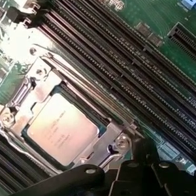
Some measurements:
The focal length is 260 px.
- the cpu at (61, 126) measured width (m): 0.043
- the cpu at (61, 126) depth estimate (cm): 16.8
